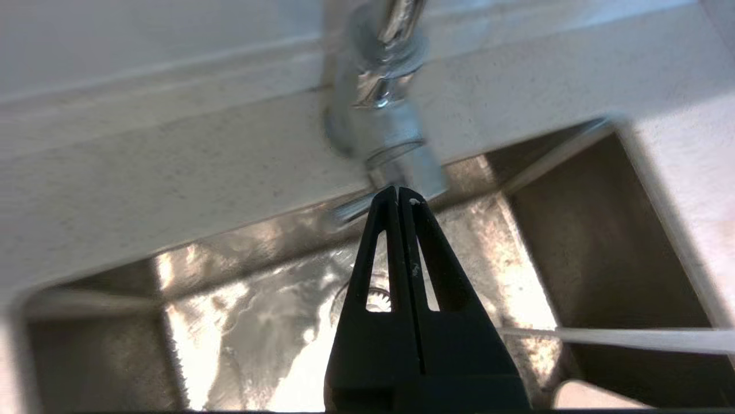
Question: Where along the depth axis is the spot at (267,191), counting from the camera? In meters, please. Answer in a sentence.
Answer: Relative to the camera, the spot at (267,191) sits at a depth of 0.269 m.

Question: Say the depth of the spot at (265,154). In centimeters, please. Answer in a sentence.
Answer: From where the picture was taken, the spot at (265,154) is about 27.7 cm away.

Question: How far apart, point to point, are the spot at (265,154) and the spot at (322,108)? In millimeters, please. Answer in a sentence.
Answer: The estimated distance from the spot at (322,108) to the spot at (265,154) is 60 mm.

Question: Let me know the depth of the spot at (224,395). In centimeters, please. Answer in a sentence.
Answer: The z-distance from the camera to the spot at (224,395) is 41.6 cm.

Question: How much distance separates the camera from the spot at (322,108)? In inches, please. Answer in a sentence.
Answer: The range from the camera to the spot at (322,108) is 11.6 in.

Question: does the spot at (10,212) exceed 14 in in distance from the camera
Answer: nope

